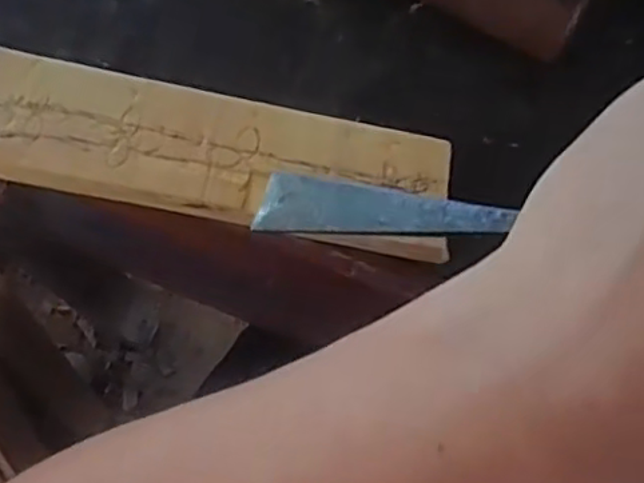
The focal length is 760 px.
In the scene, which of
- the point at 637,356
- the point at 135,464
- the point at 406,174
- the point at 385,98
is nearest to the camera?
the point at 637,356

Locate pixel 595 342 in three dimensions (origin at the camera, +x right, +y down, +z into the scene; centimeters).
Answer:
(4.8, 1.7, 13.9)

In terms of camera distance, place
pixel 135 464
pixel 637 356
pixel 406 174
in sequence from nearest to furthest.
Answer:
pixel 637 356
pixel 135 464
pixel 406 174

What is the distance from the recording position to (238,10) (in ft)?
1.030

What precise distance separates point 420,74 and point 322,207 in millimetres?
90

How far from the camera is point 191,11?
31.4 cm

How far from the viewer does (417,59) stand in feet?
1.013

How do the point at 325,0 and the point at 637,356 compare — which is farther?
the point at 325,0

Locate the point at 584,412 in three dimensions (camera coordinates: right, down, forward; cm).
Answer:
(4.5, 2.9, 13.7)

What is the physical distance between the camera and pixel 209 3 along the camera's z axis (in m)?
0.315

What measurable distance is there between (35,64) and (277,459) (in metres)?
0.195

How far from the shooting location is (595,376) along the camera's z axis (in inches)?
5.40

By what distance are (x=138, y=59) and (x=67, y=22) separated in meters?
0.038

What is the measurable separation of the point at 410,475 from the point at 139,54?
221mm

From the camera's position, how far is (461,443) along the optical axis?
145 mm

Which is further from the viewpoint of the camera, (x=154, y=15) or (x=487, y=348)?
(x=154, y=15)

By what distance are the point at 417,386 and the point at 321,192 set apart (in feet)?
0.367

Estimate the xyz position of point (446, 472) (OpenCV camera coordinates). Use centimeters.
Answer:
(2.3, 4.3, 14.6)

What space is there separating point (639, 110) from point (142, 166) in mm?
174

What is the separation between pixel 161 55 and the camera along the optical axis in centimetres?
30.8

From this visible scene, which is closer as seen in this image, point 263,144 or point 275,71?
point 263,144

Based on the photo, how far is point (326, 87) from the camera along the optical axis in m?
0.304

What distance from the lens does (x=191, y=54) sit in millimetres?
308
